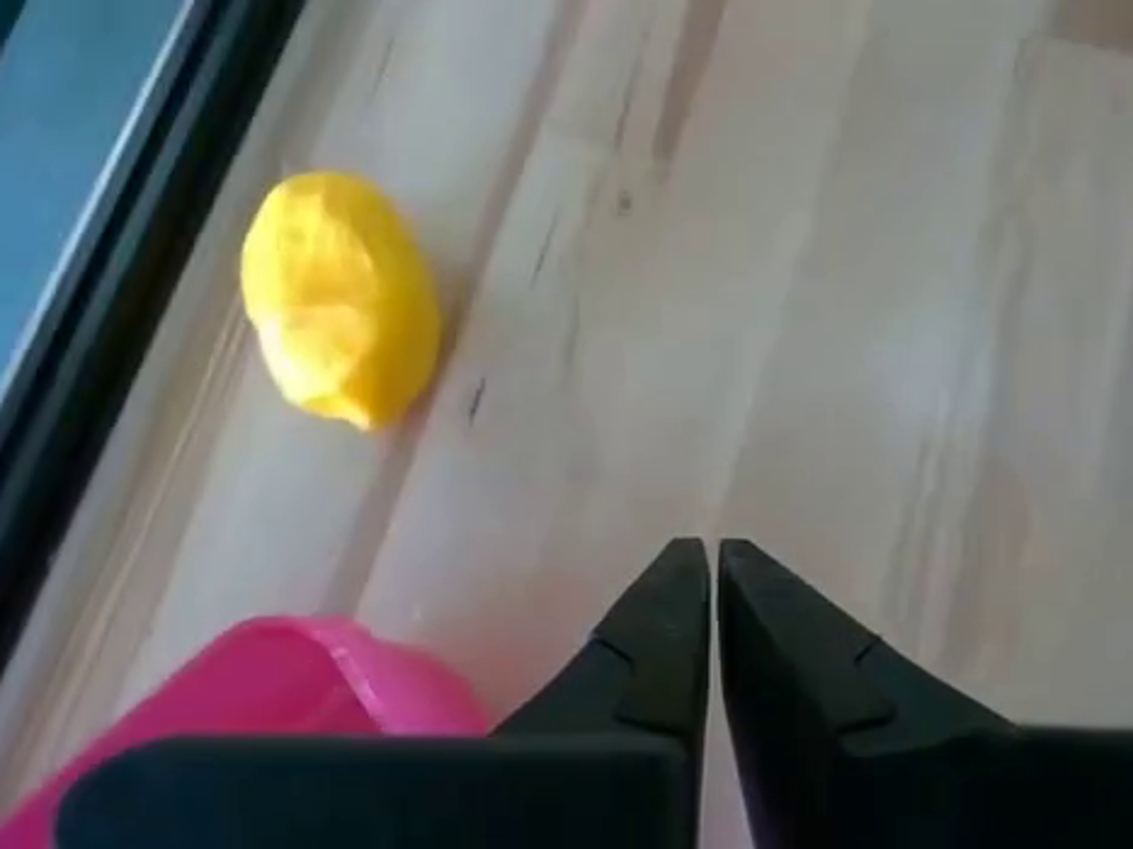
Ignore everything else; how wide is the lemon (cm)?
About 4.5 cm.
Actual length of the lemon, please. Measure in cm.
About 6.8 cm.
